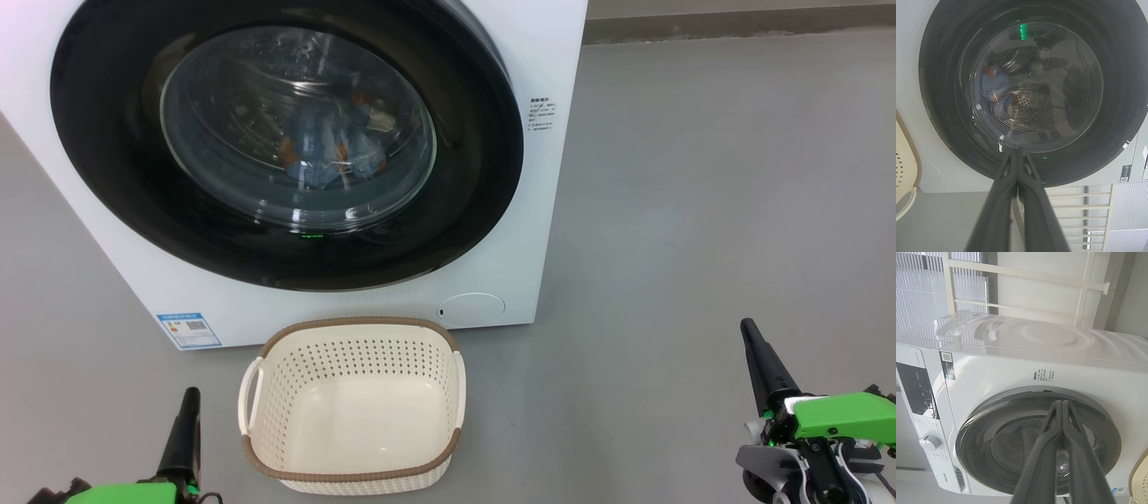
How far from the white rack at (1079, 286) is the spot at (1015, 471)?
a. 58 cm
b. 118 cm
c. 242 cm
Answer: b. 118 cm
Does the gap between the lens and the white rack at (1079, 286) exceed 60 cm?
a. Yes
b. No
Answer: a. Yes
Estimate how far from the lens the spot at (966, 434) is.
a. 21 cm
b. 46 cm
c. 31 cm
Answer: b. 46 cm
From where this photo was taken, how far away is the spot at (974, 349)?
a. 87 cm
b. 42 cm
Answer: b. 42 cm
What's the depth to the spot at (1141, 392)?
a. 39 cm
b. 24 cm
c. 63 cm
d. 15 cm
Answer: a. 39 cm
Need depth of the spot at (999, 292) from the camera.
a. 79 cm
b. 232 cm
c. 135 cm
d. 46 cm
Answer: c. 135 cm
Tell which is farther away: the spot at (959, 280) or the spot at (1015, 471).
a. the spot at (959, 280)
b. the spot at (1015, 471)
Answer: a. the spot at (959, 280)
